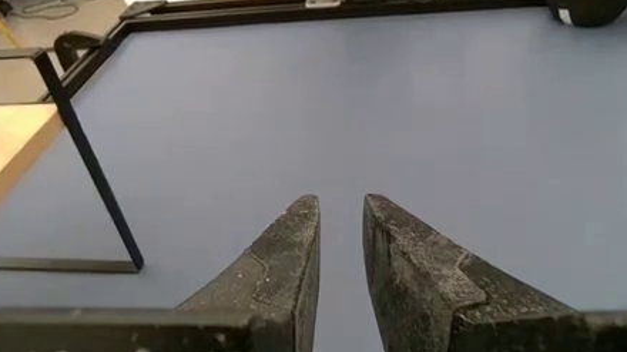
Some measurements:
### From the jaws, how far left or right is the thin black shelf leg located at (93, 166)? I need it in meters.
left: 0.14

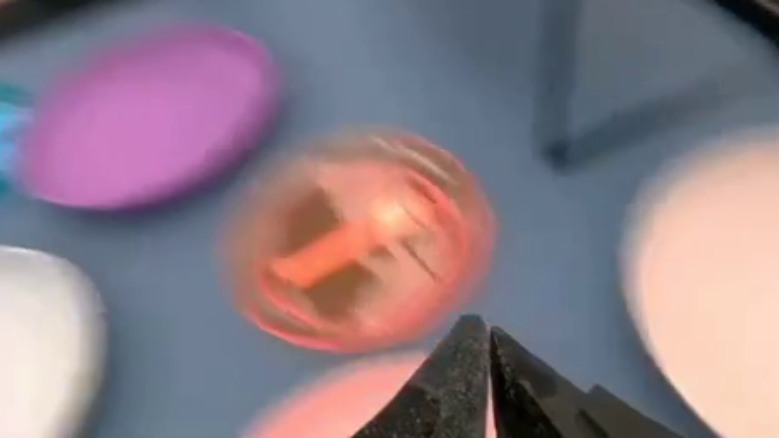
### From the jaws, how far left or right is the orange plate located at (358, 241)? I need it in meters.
left: 0.05

